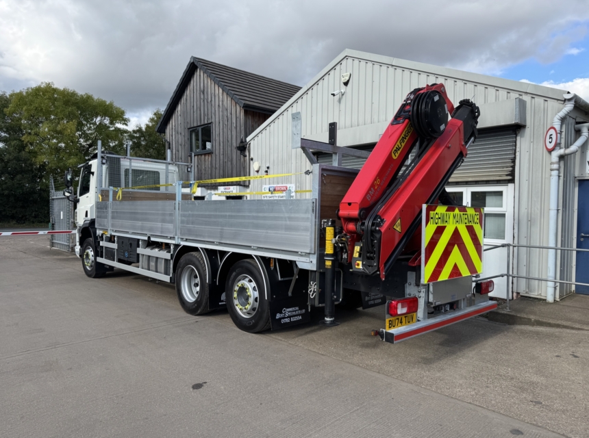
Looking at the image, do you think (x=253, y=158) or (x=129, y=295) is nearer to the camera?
(x=129, y=295)

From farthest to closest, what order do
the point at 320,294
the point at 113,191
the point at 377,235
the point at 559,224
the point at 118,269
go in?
the point at 118,269 → the point at 113,191 → the point at 559,224 → the point at 320,294 → the point at 377,235

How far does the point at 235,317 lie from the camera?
613 cm

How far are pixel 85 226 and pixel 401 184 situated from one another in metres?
8.75

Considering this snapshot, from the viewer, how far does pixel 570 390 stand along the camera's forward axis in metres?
4.23

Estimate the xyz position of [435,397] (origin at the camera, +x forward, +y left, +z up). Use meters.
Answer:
(4.03, -1.27, -1.61)

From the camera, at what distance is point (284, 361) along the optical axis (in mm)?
4969

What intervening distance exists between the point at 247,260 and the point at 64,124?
29264mm

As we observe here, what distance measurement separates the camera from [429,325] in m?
4.57

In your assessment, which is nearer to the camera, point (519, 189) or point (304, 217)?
point (304, 217)

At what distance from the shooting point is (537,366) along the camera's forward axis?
487 centimetres

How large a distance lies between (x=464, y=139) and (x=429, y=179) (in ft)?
3.45

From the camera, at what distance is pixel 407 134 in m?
4.91

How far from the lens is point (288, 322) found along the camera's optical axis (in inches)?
233

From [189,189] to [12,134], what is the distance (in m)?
29.6

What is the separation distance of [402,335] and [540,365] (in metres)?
1.82

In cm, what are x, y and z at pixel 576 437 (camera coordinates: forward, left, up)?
(337, -212, -165)

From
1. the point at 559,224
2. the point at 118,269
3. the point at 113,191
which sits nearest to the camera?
the point at 559,224

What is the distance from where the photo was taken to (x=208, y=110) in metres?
16.5

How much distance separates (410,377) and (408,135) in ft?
8.39

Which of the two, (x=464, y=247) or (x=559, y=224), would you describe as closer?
(x=464, y=247)

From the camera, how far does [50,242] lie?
1748cm

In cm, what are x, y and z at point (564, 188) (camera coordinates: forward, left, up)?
(764, -461, 52)
